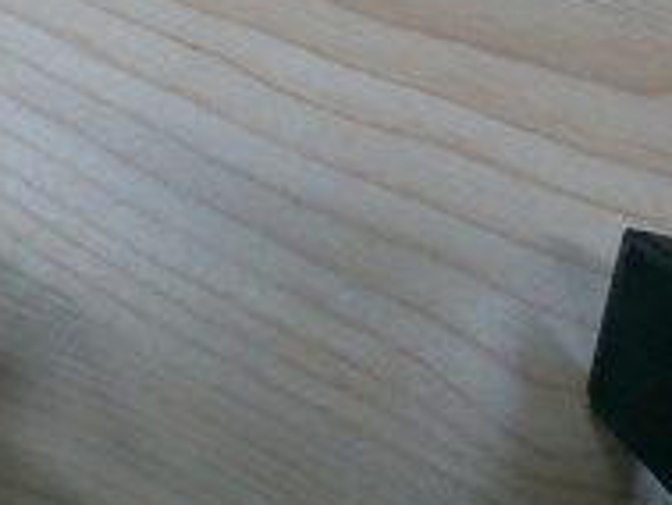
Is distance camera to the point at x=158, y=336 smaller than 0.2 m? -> yes
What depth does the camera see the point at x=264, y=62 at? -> approximately 12.5 cm
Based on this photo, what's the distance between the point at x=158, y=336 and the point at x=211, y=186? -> approximately 2.4 cm
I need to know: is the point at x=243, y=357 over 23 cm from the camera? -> no
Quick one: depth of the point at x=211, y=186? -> approximately 11.3 cm
